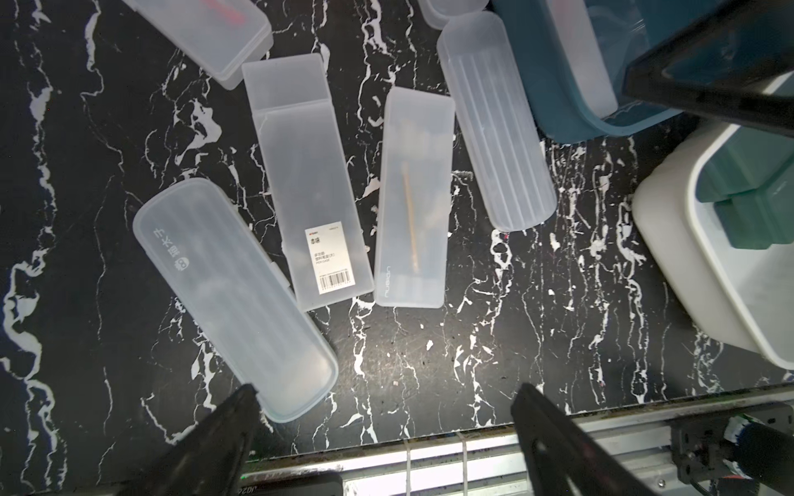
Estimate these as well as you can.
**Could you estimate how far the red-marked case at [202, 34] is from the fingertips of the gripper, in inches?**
approx 11.8 inches

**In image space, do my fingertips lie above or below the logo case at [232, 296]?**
below

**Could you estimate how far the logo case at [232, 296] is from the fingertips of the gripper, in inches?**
approx 8.2 inches

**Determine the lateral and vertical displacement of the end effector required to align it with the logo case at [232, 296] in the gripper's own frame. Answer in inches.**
left: 5.5 inches; down: 2.6 inches

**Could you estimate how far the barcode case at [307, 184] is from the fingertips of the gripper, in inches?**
approx 7.7 inches

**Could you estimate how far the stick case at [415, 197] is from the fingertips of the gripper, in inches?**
approx 8.3 inches

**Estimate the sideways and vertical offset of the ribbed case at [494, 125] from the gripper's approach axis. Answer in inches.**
right: 4.5 inches; up: 2.3 inches

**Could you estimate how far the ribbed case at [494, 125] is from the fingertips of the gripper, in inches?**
approx 11.2 inches

